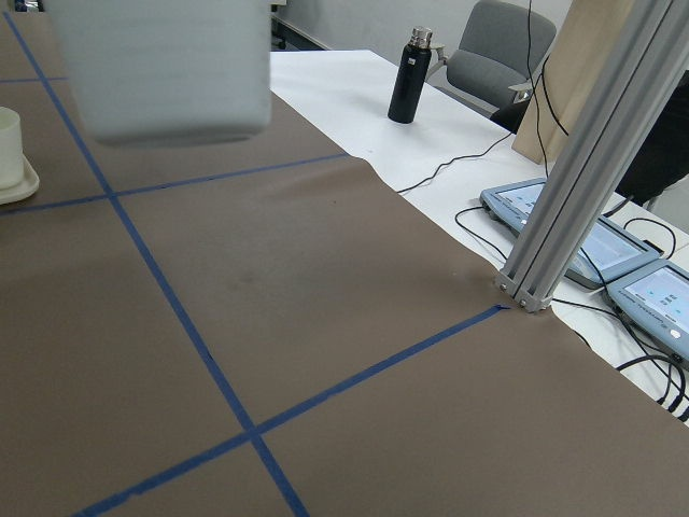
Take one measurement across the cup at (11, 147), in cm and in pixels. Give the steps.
True size ≈ 9.4 cm
Edge pixels: (11, 110), (11, 186)
Size in the image = 186 − 110 = 76 px
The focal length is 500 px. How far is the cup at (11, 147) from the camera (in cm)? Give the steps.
Distance = focal length × true size ÷ size in the image = 500 × 9.4 ÷ 76 = 61.8 cm
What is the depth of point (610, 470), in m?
0.469
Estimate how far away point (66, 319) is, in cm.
49.1
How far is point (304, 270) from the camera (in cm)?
61.3
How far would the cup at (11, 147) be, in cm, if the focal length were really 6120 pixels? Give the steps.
Distance = focal length × true size ÷ size in the image = 6120 × 9.4 ÷ 76 = 756.9 cm
